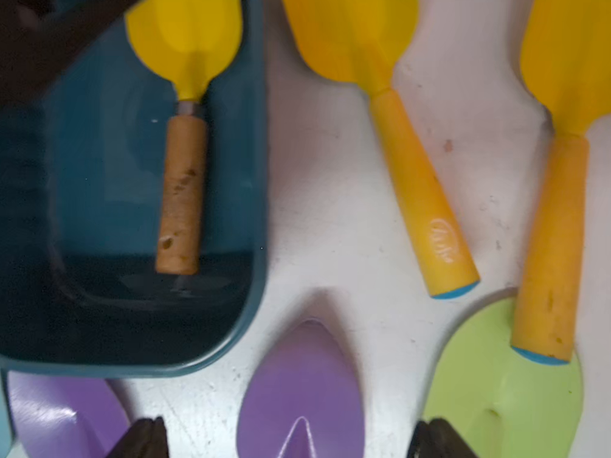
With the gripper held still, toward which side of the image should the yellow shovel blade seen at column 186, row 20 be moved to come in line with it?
Right.
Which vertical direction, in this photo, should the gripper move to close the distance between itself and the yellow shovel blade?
Up.
